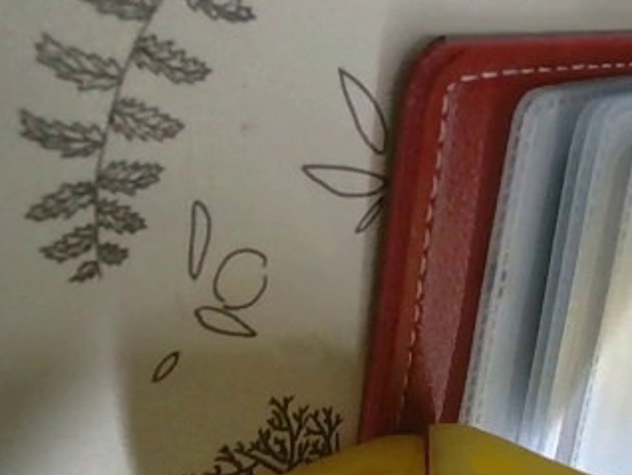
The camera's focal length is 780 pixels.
- Point (420, 78) is how far from the camera?
- 7.4 cm
- Point (90, 283) is how far from the camera?
- 6.3 cm
- Point (535, 418) is how far from the camera?
- 10.0 cm
- Point (332, 48) is how far from the camera?
- 6.9 cm
- Point (307, 156) is how far from the camera?
- 7.1 cm
- Point (179, 297) is how far from the camera?
- 6.9 cm
